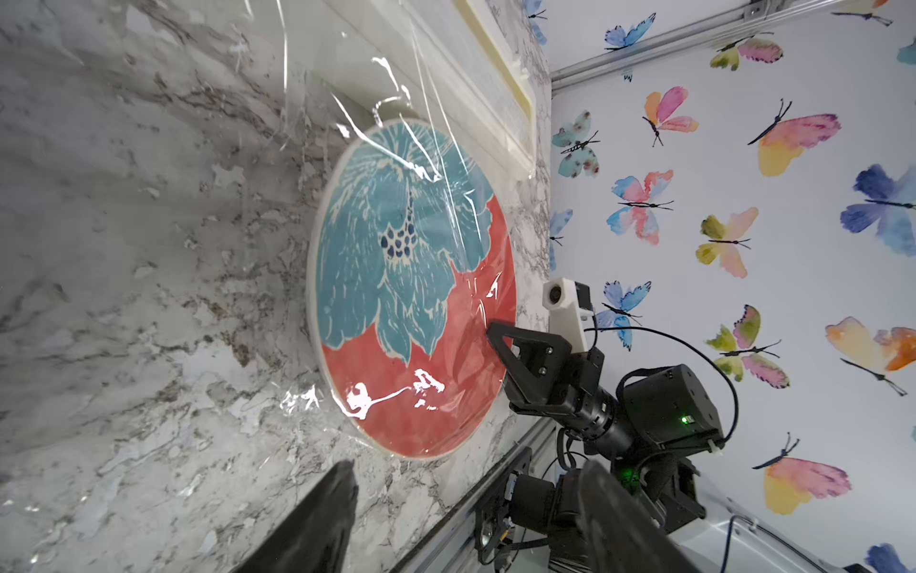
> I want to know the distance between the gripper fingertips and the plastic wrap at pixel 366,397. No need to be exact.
The gap is 10 cm.
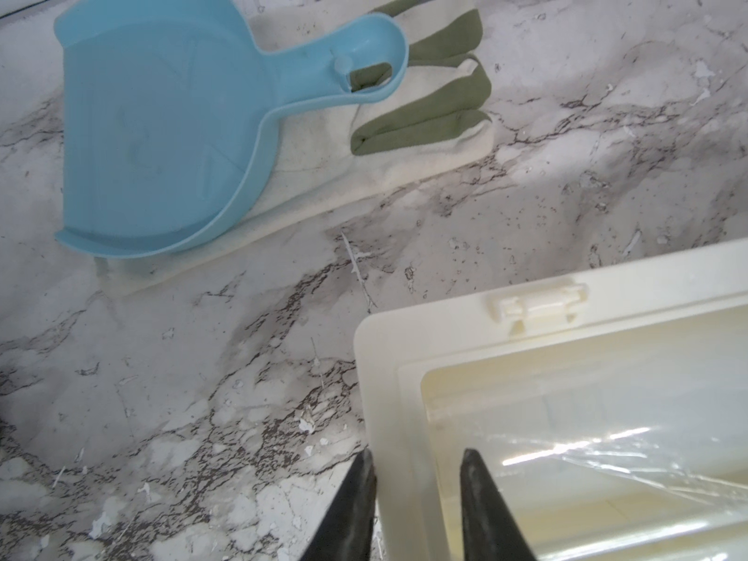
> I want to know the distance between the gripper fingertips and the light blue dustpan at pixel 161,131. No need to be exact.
The gap is 22 cm.
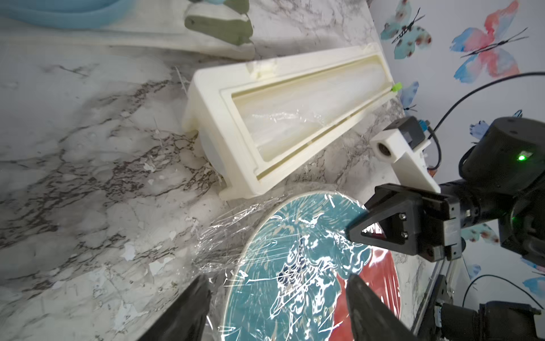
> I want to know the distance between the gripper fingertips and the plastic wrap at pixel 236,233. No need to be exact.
The gap is 12 cm.
